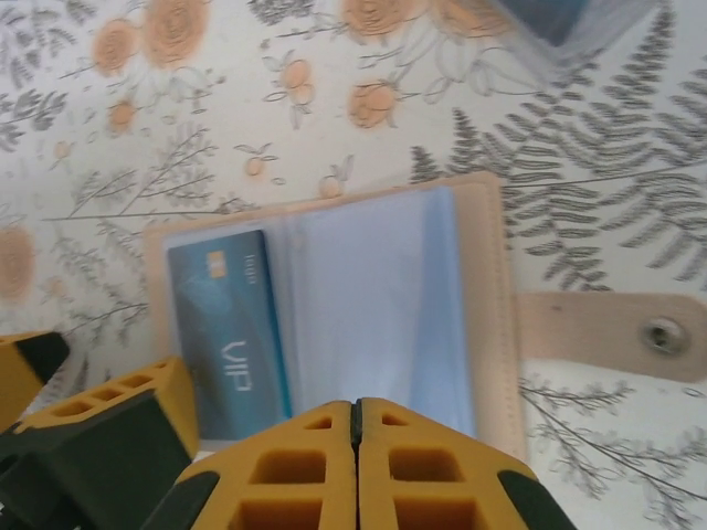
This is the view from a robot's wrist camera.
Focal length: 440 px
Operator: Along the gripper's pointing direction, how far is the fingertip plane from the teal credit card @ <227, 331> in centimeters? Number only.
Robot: 8.2
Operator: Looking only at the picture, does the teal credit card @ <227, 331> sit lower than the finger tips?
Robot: no
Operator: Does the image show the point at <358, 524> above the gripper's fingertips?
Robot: no
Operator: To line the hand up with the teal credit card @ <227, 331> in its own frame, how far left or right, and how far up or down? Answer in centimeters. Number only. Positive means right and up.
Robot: (-5.4, -3.4)
